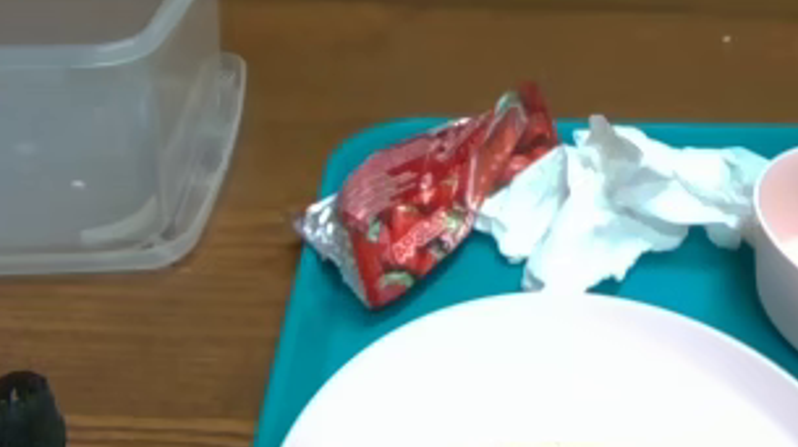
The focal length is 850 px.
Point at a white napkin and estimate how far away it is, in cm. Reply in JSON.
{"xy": [605, 205], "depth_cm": 36.4}
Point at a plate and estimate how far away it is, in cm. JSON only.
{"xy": [592, 369], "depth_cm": 30.4}
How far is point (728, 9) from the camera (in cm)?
61.6
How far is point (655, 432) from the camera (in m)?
0.285
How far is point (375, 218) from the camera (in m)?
0.351
